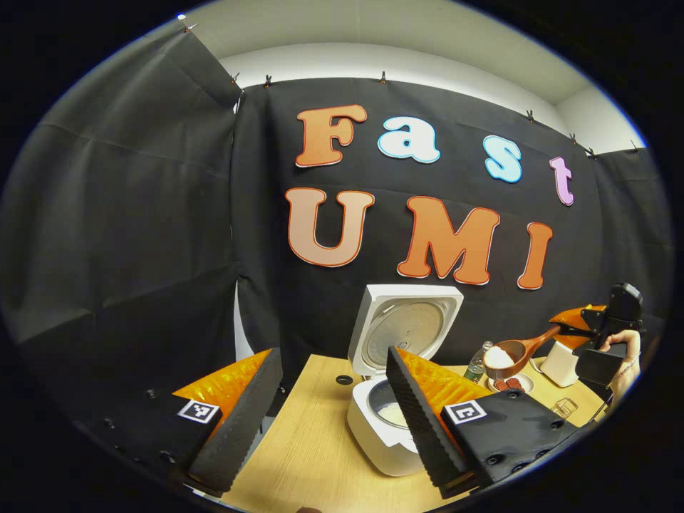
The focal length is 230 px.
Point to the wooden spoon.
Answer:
(520, 350)

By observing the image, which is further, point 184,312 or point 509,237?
point 509,237

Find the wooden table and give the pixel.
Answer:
(303, 456)

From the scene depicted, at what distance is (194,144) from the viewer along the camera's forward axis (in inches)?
21.24

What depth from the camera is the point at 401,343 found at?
0.45 metres

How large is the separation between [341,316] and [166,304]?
1.996ft

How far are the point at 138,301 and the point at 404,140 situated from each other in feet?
3.23

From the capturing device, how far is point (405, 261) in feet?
2.47

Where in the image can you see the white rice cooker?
[382,434]

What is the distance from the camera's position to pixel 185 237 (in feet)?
1.78

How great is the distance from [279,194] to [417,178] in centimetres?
52.3

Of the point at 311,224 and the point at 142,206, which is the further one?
the point at 311,224

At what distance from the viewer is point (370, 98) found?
0.71 metres

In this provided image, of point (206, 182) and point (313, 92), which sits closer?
point (206, 182)

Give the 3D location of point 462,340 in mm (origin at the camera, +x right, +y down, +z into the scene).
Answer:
(473, 369, 744)

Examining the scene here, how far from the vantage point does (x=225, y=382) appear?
89 millimetres

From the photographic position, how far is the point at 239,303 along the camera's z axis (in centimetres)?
88.8

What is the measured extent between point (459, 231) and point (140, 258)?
0.93m

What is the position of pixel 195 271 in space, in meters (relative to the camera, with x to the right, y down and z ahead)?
(-0.443, 0.052, 0.588)

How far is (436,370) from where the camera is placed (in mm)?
107
